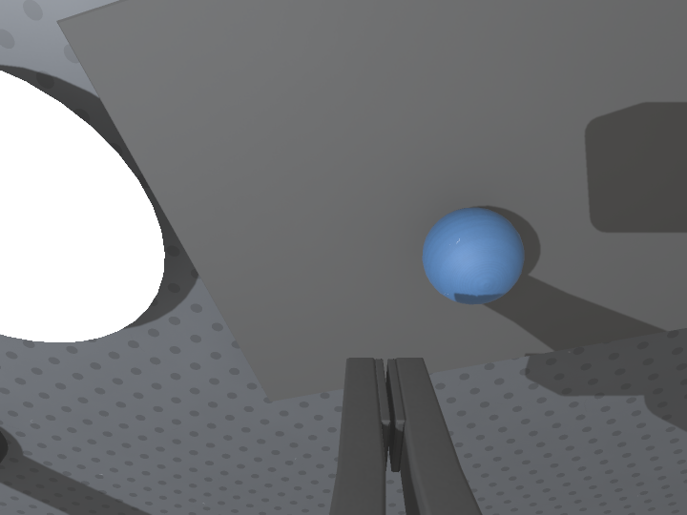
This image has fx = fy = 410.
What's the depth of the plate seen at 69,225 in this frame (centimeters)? 20.0
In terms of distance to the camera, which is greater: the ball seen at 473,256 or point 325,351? point 325,351
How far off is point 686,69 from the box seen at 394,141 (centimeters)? 10.8
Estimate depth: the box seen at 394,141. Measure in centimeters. 16.0
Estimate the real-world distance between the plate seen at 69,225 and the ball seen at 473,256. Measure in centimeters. 19.1
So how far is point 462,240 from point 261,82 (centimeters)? 9.4
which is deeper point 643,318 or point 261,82 point 643,318
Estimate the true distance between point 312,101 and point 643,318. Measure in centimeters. 20.2
